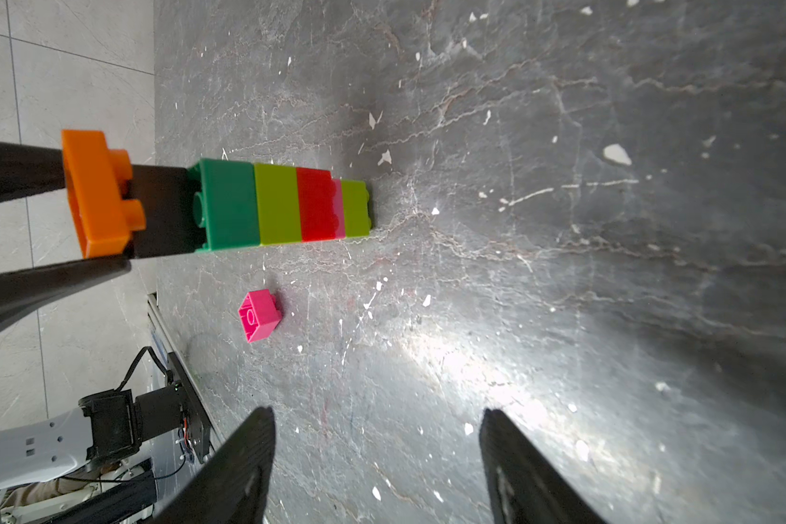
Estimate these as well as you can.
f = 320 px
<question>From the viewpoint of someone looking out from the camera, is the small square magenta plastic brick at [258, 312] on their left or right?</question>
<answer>left</answer>
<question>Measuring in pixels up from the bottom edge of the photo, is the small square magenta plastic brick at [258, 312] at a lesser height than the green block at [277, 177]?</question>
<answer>yes</answer>
